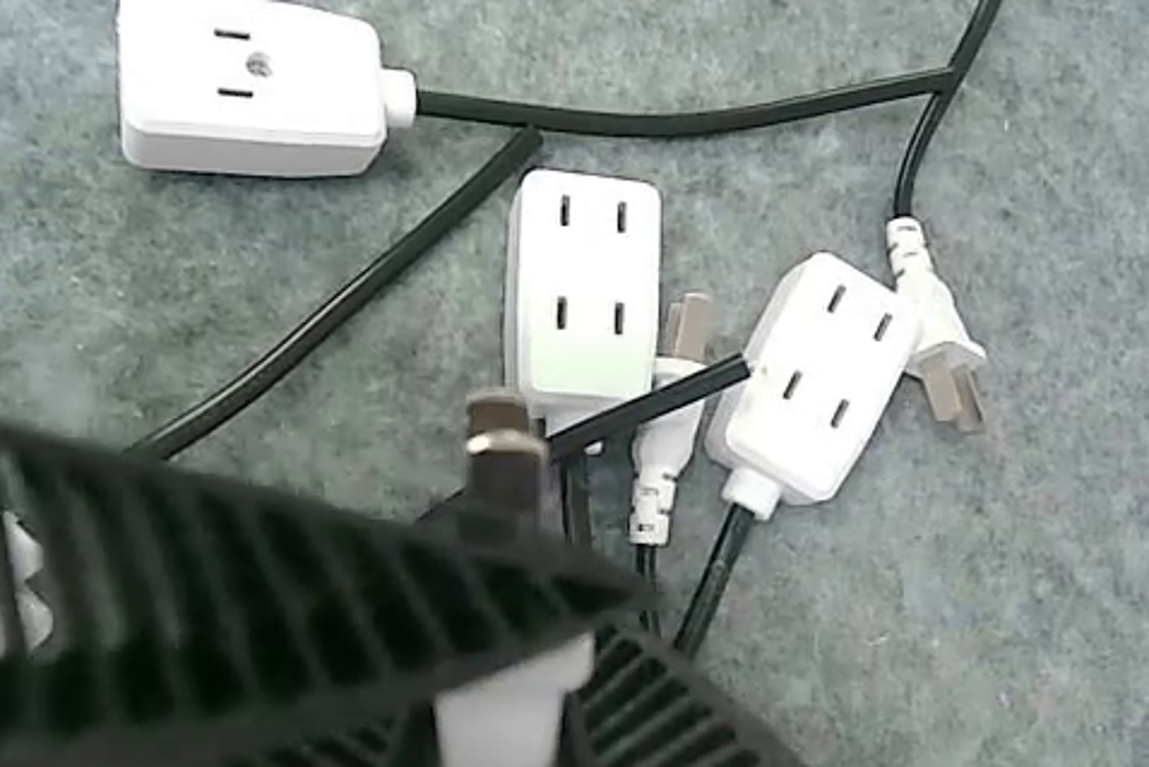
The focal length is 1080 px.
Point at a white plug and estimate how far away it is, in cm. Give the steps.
Position in the image: (234, 82)
Opposite edges: (119, 74), (414, 94)
Size in the image = sqrt((414 - 119)**2 + (94 - 74)**2) = 296 px
True size ~ 5.7 cm
Distance = focal length * true size / size in the image = 1080 * 5.7 / 296 = 20.8 cm
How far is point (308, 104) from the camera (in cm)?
21.4
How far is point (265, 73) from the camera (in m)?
0.215
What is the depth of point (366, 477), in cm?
21.9
